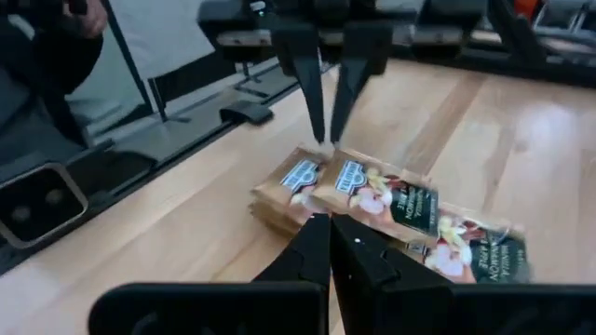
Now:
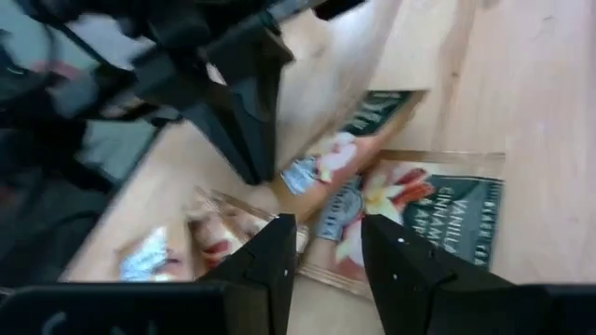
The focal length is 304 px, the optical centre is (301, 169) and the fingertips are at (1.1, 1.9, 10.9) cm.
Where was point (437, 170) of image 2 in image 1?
[483, 225]
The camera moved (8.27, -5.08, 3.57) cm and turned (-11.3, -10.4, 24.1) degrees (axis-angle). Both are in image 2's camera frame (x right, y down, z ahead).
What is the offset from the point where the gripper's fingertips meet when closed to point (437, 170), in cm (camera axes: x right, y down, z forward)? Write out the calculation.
In image 1: (483, 225)
Lens distortion: small
With the camera's turn undone = (483, 225) rotated by (11.3, 10.4, -24.1) degrees = (564, 66)
Shift in x = 564 − 437 = 127 px
Pixels from centre = 564 − 301 = 263 px
Depth = (focal length × move right − pixels from centre × move ahead) / shift = (304 × 8.27 − 263 × 3.57) / 127 = (2514.08 − 938.91) / 127 = 1575.17 / 127 = 12.4 cm
Right of the camera = (x − centre x) × depth / focal length = (437 − 301) × 12.4 / 304 = 5.5 cm
Down from the camera = (y − centre y) × depth / focal length = (170 − 169) × 12.4 / 304 = 0.0 cm
Offset = (right, down, depth) − fingertips = (5.5, 0.0, 12.4) − (1.1, 1.9, 10.9) = (4.4, -1.9, 1.5) cm
Is that point where the fingertips would close? no
